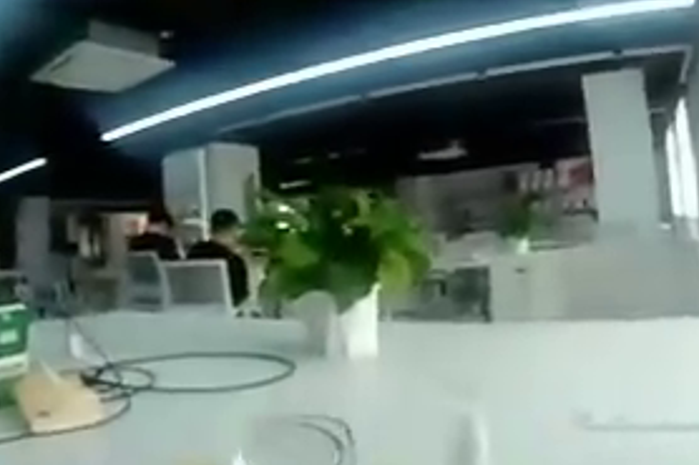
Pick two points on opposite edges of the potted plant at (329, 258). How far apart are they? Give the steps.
Actual size ≈ 26.5 cm
Edges: (257, 212), (378, 289)
Size in the image = √((378 - 257)² + (289 - 212)²) = 143 px
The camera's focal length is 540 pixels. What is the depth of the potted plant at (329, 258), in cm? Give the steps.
Distance from the camera = focal length × actual size / size in the image = 540 × 26.5 / 143 = 100.1 cm
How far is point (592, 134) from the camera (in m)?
4.65
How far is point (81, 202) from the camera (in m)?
5.33
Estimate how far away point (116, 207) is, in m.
5.43
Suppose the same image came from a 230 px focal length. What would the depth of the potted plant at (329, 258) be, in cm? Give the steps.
Distance from the camera = focal length × actual size / size in the image = 230 × 26.5 / 143 = 42.6 cm
